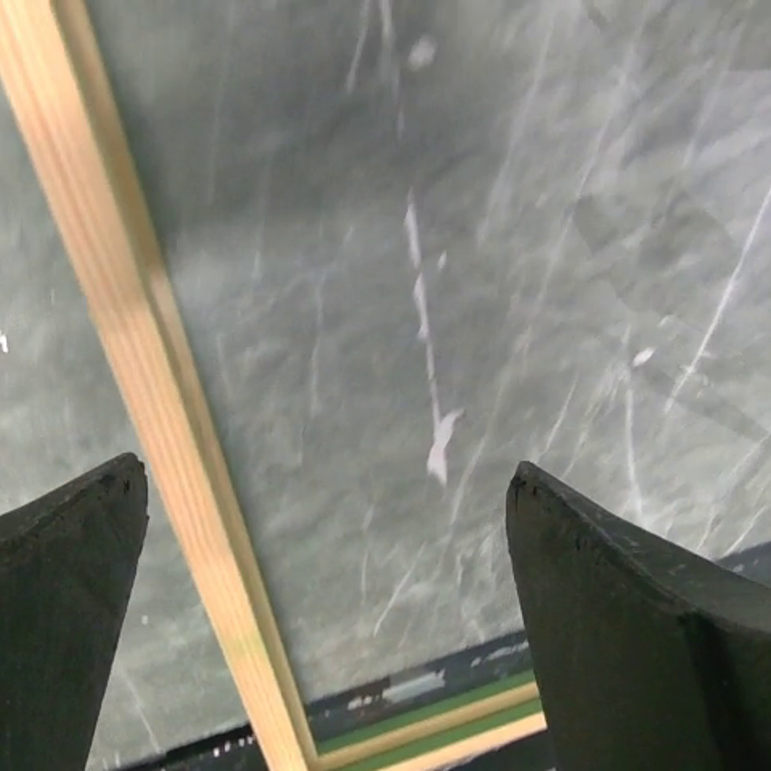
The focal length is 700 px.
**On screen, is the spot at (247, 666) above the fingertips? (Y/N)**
N

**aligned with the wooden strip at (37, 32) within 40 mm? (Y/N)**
N

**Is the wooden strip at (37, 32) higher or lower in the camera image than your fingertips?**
higher

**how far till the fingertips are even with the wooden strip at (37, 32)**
7.9 cm

